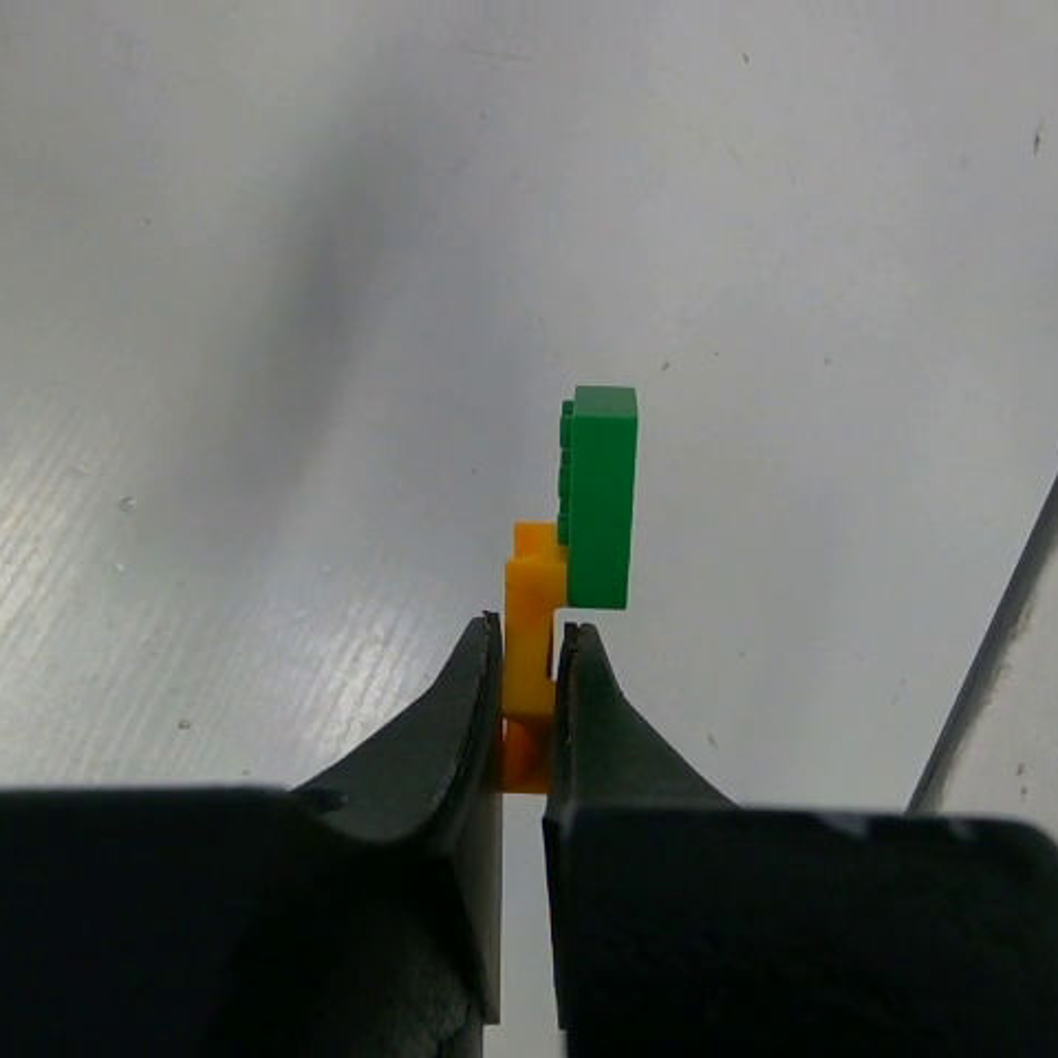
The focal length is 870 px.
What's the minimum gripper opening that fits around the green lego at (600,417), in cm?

1.1 centimetres or so.

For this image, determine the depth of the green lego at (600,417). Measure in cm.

The camera is 12.1 centimetres from the green lego at (600,417).

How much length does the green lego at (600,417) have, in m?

around 0.033 metres

